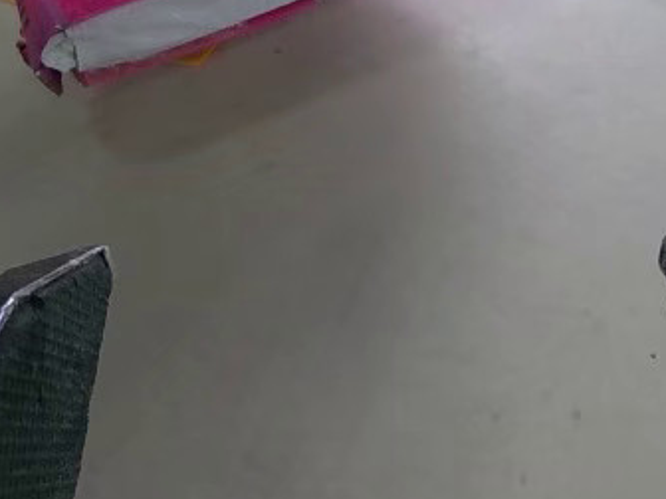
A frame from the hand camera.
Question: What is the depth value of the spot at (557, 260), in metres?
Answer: 0.207 metres

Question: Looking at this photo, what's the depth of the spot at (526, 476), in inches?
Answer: 6.7 inches

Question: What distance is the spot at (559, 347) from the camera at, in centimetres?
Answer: 19.2 centimetres

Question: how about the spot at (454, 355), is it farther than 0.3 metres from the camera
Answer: no

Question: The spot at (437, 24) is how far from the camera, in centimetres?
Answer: 25.6 centimetres

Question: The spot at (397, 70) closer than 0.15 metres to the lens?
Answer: no

